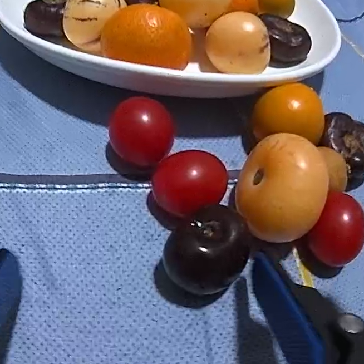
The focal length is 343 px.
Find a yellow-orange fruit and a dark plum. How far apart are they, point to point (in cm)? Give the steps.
Yellow-orange fruit: at (281, 187), depth ≈ 11.8 cm
Dark plum: at (206, 255), depth ≈ 10.7 cm
Difference in the image plane ≈ 3.7 cm
Depth difference = 11.8 − 10.7 = 1.1 cm
Straight-line distance = √(difference in the image plane² + depth difference²) = √(3.7² + 1.1²) = 3.9 cm
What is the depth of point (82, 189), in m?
0.152
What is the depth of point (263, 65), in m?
0.174
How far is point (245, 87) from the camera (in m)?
0.154
